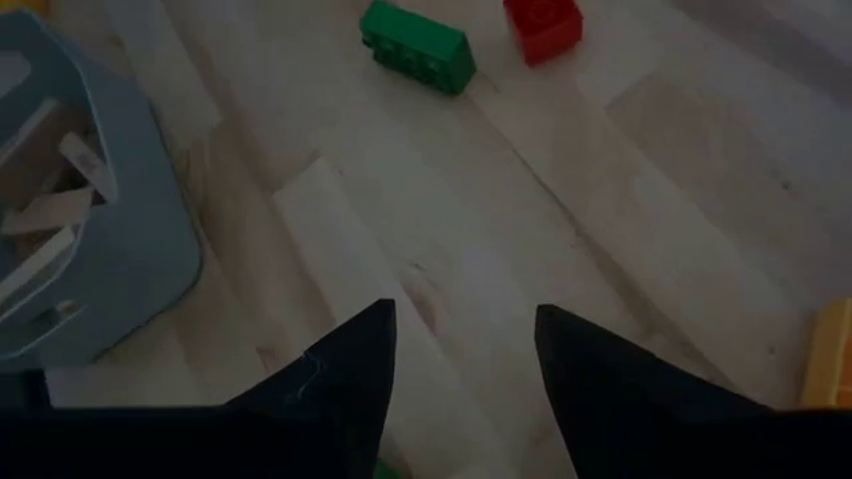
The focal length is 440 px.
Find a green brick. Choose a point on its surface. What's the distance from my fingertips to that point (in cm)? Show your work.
Where the fingertips would meet: pixel (471, 315), depth ~ 10.9 cm
Green brick: pixel (421, 48), depth ~ 22.8 cm
Ahead = object depth - fingertip depth = 22.8 - 10.9 = 11.9 cm
Right of the fingertips ~ -1.5 cm
Down from the fingertips ~ -12.0 cm
Distance = sqrt(ahead**2 + right**2 + down**2) = sqrt(11.9**2 + (-1.5)**2 + (-12.0)**2) = 17.0 cm
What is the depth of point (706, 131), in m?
0.209
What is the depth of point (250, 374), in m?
0.246
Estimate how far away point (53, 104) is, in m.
0.286
